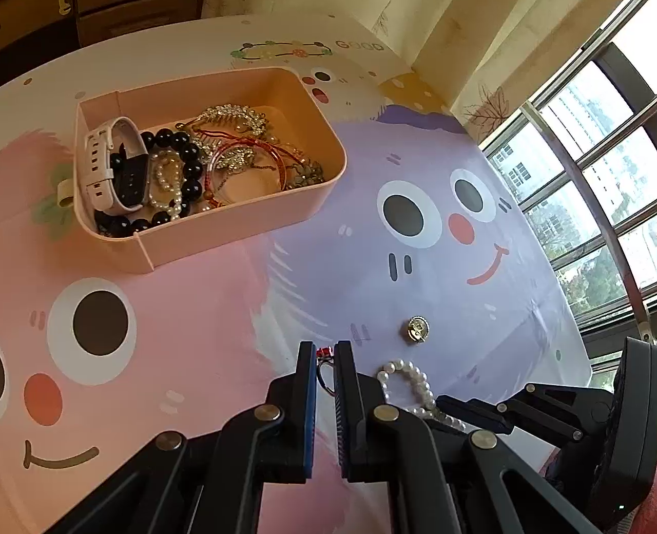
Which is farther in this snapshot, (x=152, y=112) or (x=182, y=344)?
(x=152, y=112)

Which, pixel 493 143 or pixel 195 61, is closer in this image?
pixel 195 61

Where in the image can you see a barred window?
(629, 170)

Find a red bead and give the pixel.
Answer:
[323, 351]

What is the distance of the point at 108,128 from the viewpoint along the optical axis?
138mm

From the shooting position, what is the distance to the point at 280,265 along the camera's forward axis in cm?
21.4

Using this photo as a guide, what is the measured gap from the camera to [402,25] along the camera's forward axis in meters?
0.352

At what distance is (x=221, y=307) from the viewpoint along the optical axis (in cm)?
19.1

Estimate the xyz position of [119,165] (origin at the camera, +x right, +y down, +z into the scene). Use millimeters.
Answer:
(-152, -75, 186)

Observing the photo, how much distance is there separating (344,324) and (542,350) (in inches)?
9.14

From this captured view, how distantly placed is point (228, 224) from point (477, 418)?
20.6cm

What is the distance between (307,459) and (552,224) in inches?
22.16

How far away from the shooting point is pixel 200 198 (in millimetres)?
207

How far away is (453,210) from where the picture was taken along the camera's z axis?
0.294 m

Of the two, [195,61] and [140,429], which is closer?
[140,429]

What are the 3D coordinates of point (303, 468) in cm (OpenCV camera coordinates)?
(-0.5, 4.4, 6.0)

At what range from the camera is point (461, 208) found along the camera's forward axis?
0.300 metres

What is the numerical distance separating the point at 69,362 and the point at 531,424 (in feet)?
0.980

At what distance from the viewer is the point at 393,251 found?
0.249 meters

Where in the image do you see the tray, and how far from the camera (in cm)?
(238, 227), 19.2 cm
